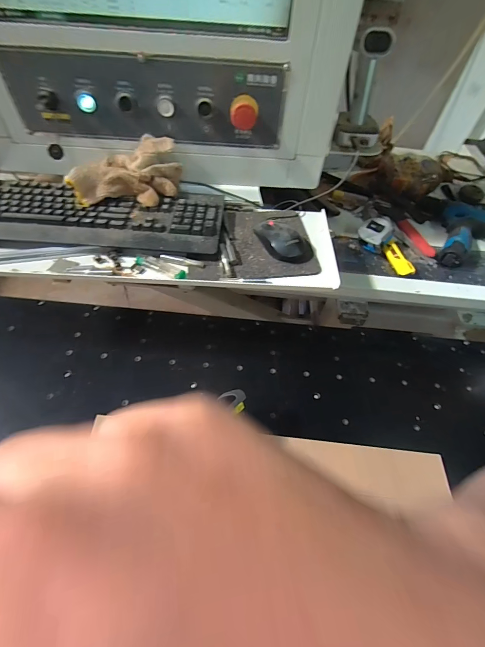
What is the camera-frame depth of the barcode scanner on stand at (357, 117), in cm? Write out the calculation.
Opposite edges: (372, 27), (355, 149)
Actual span across the line of sight ~ 22.7 cm
Apparent span = sqrt((372 - 355)**2 + (149 - 27)**2) = 123 px
Focal length ~ 320 px
Distance from the camera = focal length * actual span / apparent span = 320 * 22.7 / 123 = 59.1 cm
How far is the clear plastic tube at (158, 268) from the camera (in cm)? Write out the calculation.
Opposite edges: (136, 258), (186, 276)
Actual span across the line of sight ~ 8.7 cm
Apparent span = sqrt((186 - 136)**2 + (276 - 258)**2) = 53 px
Distance from the camera = focal length * actual span / apparent span = 320 * 8.7 / 53 = 52.5 cm
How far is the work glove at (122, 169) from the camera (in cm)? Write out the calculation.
Opposite edges: (70, 188), (173, 140)
Actual span across the line of sight ~ 20.2 cm
Apparent span = sqrt((173 - 70)**2 + (188 - 140)**2) = 114 px
Distance from the camera = focal length * actual span / apparent span = 320 * 20.2 / 114 = 56.7 cm
